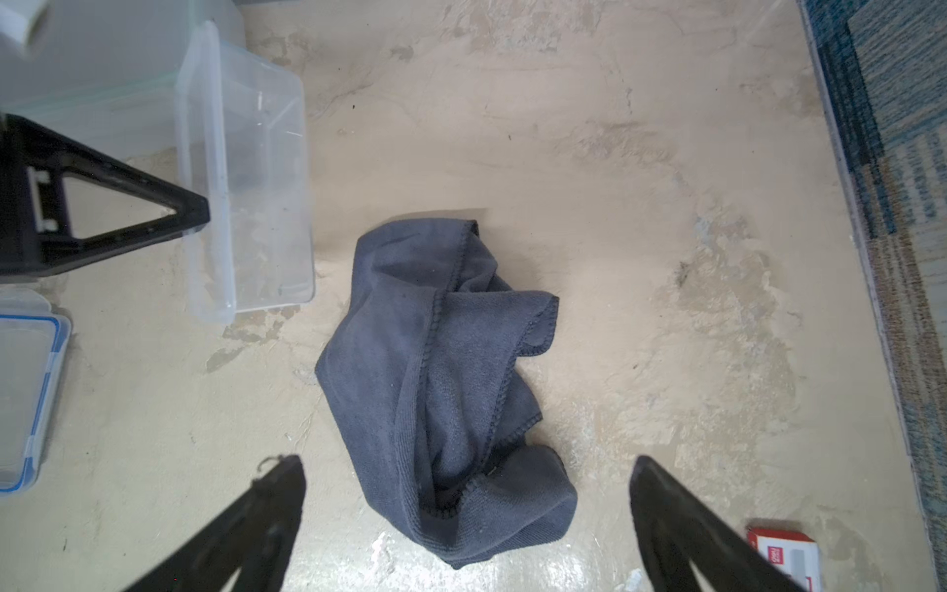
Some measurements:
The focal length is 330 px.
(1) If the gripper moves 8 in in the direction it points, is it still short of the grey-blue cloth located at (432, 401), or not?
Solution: No
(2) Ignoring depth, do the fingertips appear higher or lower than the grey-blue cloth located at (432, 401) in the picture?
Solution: Lower
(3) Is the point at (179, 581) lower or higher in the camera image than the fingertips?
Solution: Lower
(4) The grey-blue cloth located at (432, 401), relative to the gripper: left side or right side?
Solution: Left
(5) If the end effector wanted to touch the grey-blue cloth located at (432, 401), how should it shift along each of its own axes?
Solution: 1.0 in to the left, 2.6 in down and 4.0 in forward
